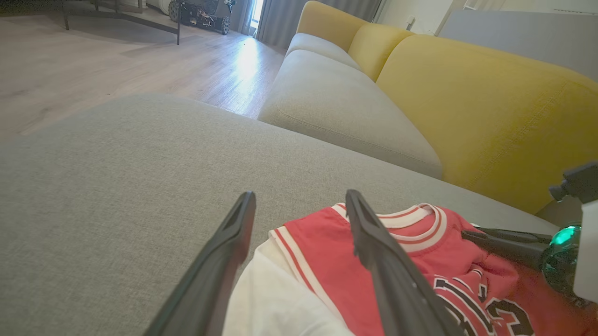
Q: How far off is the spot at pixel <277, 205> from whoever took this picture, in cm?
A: 25 centimetres
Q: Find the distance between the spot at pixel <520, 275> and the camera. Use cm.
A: 22 centimetres
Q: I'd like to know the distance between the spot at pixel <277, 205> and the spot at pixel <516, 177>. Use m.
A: 0.71 metres
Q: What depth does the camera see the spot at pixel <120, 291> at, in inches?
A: 6 inches
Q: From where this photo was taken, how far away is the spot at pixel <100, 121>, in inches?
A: 11 inches
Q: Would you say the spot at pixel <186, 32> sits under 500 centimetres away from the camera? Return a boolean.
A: True
